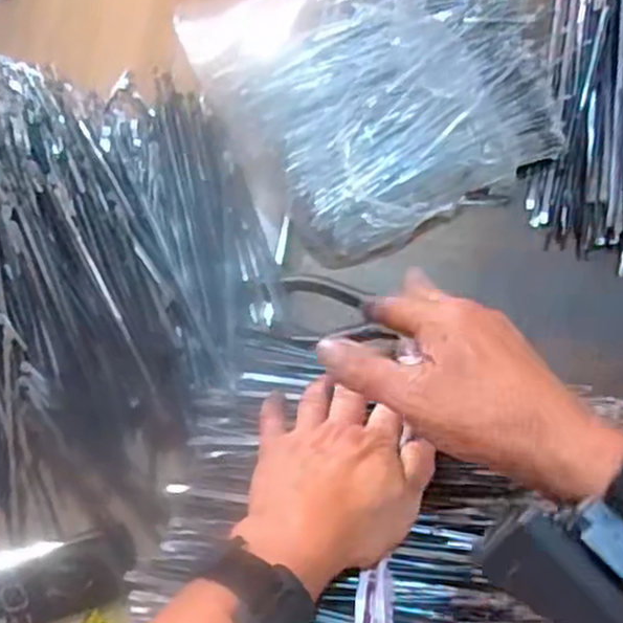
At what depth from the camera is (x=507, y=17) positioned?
56.5 centimetres

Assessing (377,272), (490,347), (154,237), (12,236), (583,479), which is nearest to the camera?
(583,479)

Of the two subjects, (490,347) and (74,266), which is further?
(74,266)

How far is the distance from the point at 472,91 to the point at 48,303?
31.1 centimetres

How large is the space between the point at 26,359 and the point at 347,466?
218 millimetres

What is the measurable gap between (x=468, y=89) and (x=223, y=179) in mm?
176

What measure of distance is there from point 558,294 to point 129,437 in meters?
0.323

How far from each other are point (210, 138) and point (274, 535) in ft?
1.082

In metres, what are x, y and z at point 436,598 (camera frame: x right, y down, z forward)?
(0.061, 0.145, 0.398)

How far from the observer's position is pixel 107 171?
509 millimetres

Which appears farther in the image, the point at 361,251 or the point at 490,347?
the point at 361,251

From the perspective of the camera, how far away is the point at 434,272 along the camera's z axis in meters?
0.592

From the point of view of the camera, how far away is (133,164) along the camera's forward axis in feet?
1.799

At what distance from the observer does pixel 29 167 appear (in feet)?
1.571

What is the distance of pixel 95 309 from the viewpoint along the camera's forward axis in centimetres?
49.0

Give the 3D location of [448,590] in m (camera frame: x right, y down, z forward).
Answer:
(0.068, 0.141, 0.399)

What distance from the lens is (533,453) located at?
32.4 centimetres

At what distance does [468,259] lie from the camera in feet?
1.949

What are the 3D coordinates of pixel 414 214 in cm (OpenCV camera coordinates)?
(6.8, -6.6, 56.4)

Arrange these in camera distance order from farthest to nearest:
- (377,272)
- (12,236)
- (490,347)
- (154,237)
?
(377,272) > (154,237) > (12,236) > (490,347)

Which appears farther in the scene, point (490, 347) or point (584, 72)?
point (584, 72)

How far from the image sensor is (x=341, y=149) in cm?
54.7

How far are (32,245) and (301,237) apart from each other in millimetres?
192
